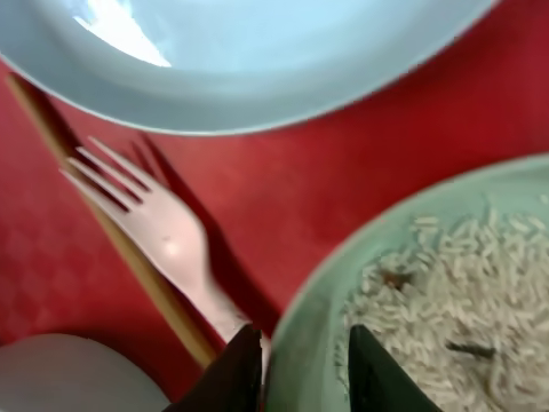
Comparing how far the surface at (485, 22) and the surface at (326, 333) are from the camera, the nearer is the surface at (485, 22).
Comparing how far the chopsticks at (138, 262) and the surface at (112, 112) are from the camera, the nearer is the surface at (112, 112).
Comparing how far the plate at (286, 47) and the fork at (172, 234) are from the camera, the nearer is the plate.
Comparing how far the surface at (122, 268) and the rice bowl at (342, 269) are from the camera, the nearer is the rice bowl at (342, 269).
